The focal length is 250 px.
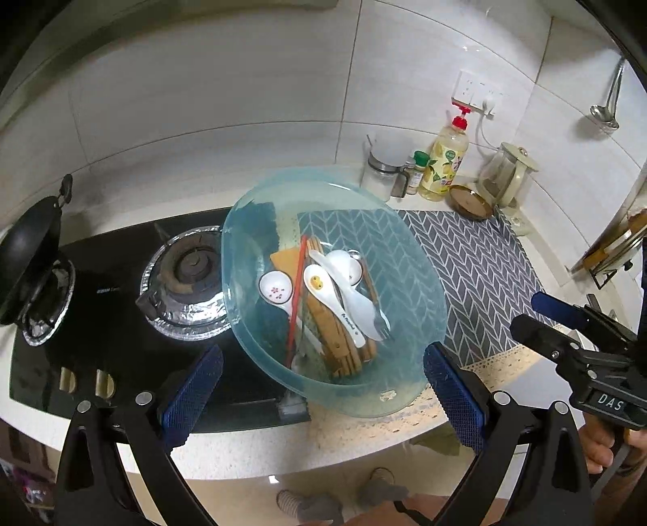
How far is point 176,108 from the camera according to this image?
339 millimetres

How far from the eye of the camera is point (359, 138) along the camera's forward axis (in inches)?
19.95

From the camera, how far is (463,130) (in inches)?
17.54

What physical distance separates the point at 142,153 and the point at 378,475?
1310mm

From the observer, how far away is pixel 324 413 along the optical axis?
273 millimetres

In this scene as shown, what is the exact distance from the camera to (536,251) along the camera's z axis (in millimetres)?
554

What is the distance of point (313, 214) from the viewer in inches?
18.51

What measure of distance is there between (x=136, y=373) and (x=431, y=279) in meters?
0.430

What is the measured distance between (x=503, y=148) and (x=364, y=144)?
398mm

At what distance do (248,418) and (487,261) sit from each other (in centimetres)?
56.2

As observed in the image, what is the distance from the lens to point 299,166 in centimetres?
53.6

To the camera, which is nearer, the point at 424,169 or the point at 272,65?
the point at 272,65

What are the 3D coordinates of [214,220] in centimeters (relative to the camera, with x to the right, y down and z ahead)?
(-21.4, -10.7, 45.2)

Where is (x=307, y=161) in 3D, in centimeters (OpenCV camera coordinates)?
(-3.6, -26.0, 53.0)

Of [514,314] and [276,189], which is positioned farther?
[514,314]

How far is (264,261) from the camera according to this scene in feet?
1.303

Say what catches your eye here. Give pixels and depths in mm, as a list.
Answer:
- red chopstick [298, 291]: 352 mm

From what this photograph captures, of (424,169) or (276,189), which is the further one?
(424,169)
